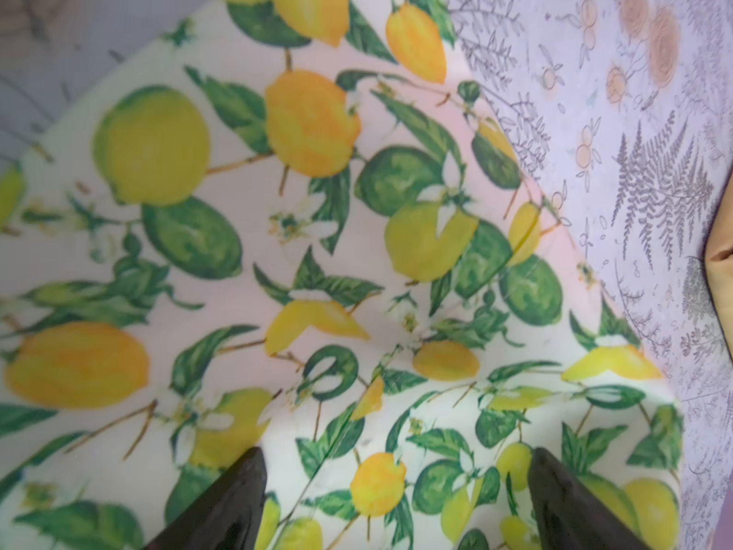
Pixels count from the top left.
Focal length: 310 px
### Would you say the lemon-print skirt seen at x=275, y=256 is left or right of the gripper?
left

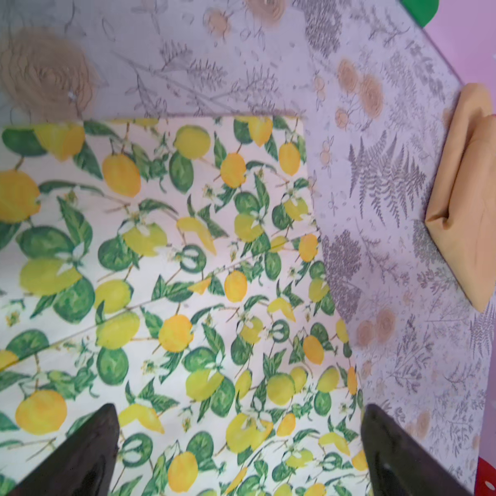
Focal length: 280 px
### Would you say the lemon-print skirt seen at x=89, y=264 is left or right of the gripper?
left

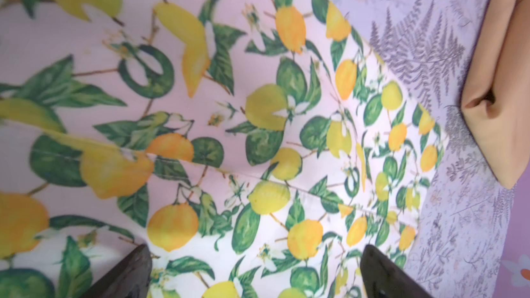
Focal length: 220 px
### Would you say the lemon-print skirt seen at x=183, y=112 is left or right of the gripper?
left

